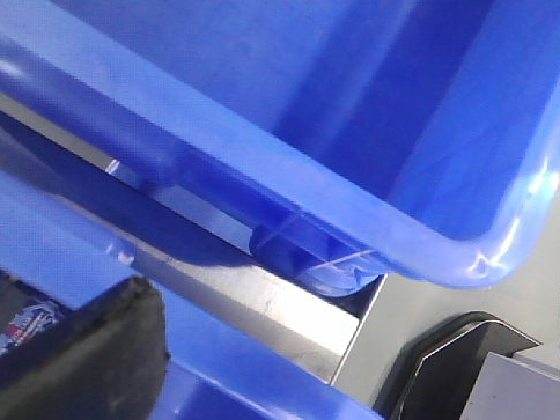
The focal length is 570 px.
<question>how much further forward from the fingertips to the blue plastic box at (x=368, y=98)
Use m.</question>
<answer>0.242</answer>
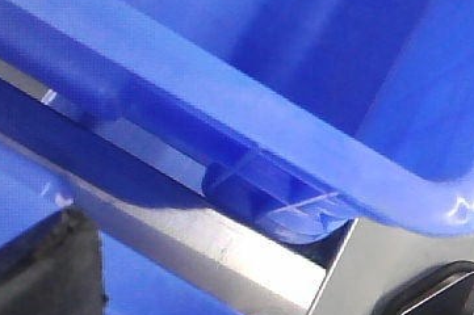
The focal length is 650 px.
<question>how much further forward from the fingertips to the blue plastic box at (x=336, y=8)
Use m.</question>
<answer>0.246</answer>
